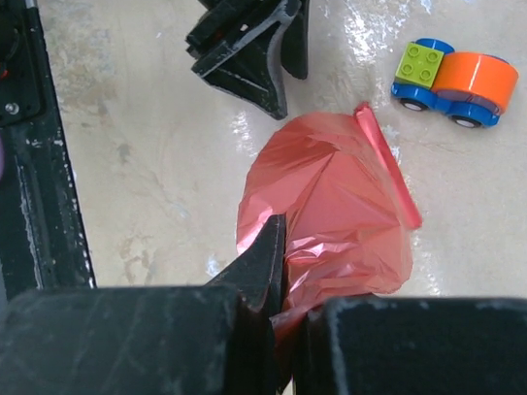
The orange-and-blue toy at <469, 86> is roughly 5.5 centimeters across.
The estimate for the length of the orange-and-blue toy at <469, 86> is 9.2 centimeters.
The camera sees the orange-and-blue toy at <469, 86> at a depth of 29.7 centimeters.
